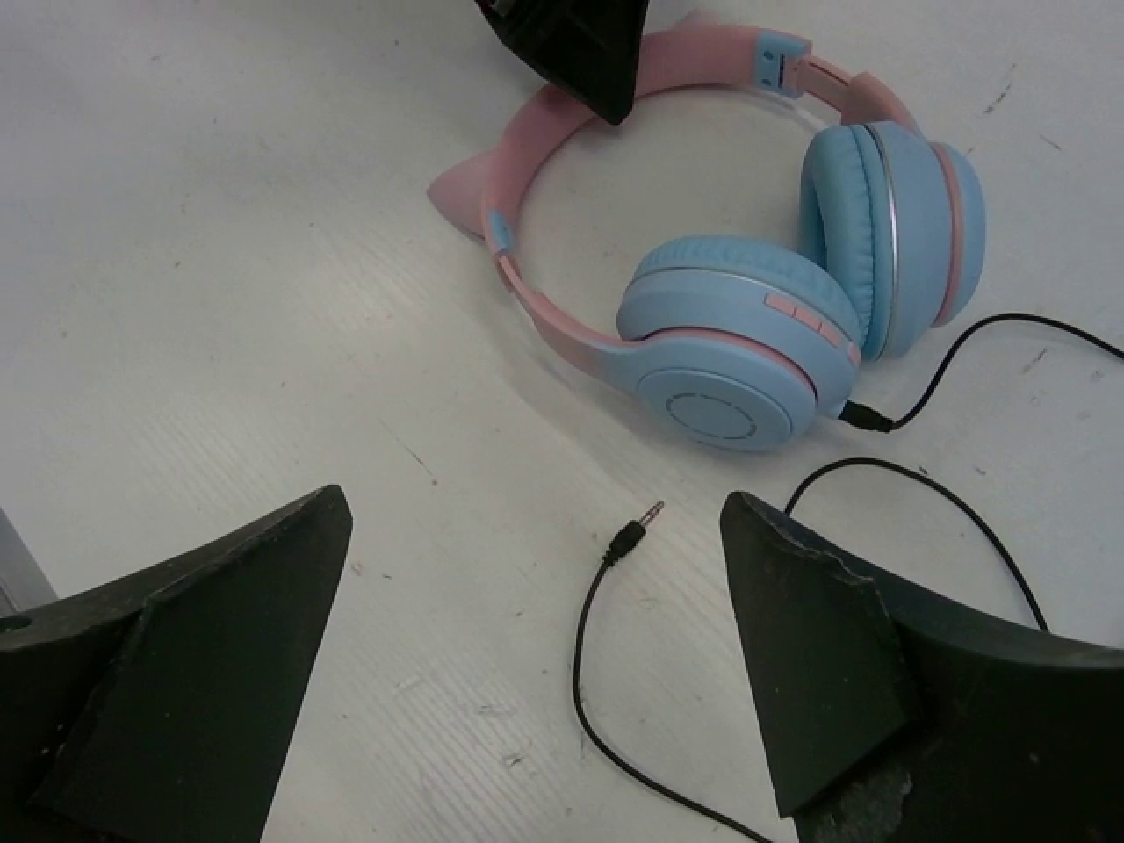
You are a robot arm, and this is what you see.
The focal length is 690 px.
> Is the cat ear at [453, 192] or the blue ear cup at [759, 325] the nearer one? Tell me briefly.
The blue ear cup is nearer the lens.
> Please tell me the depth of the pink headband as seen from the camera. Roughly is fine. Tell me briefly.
Looks like 32 centimeters.
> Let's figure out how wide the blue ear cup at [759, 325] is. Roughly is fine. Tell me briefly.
Maybe 8 centimeters.
